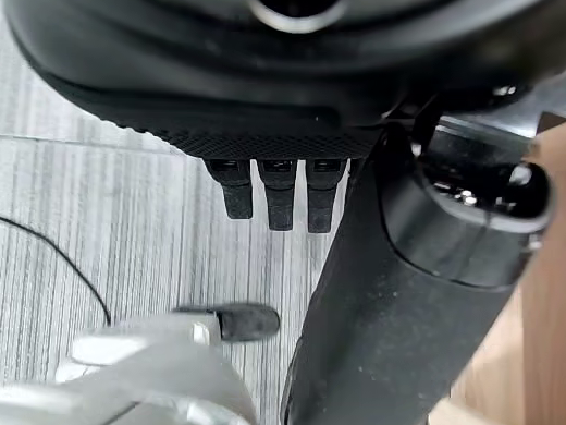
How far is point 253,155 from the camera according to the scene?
98 millimetres

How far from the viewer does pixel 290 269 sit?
577 millimetres

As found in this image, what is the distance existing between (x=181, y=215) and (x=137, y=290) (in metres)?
0.135

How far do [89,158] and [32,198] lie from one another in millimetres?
101

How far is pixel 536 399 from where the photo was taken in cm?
52.6

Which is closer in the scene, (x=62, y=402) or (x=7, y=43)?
(x=62, y=402)

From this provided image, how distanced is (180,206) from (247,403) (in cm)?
39.9

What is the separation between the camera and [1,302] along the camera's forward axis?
1.669 feet

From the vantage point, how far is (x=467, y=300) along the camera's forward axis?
56mm

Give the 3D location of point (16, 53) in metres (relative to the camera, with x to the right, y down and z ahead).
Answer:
(-0.416, -0.248, 0.550)

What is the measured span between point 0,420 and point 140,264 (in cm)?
40.0

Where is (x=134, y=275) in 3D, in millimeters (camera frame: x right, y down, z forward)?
(-234, 100, 538)

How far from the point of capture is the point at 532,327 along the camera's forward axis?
54.1cm

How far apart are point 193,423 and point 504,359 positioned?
569 mm

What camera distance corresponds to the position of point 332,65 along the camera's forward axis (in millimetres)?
51

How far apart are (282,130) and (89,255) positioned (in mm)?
556

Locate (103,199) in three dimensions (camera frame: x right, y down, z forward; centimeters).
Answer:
(-28.2, -1.9, 54.6)

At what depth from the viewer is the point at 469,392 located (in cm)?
51.5

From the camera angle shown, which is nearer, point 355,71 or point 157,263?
point 355,71

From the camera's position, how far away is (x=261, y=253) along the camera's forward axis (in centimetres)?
57.3

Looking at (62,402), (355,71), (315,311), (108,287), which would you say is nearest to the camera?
(355,71)

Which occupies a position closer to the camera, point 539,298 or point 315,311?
point 315,311

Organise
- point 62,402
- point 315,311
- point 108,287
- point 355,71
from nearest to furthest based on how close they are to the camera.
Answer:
point 355,71 < point 315,311 < point 62,402 < point 108,287
